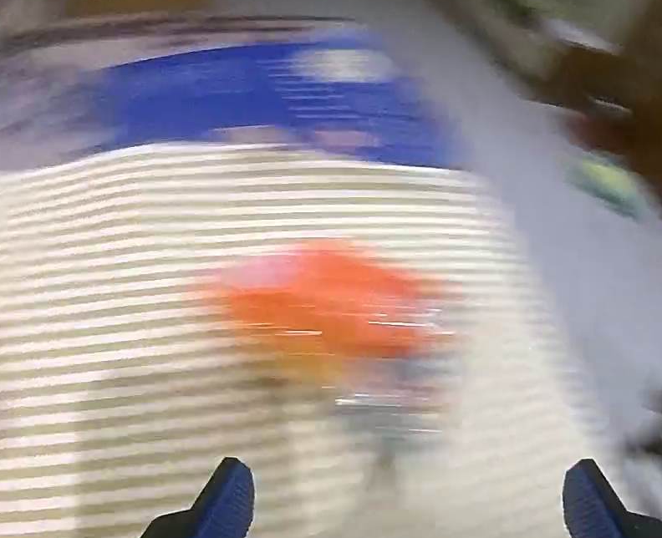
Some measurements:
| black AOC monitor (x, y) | not in this picture |
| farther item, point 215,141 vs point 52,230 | point 215,141 |
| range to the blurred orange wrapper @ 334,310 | 23 cm |
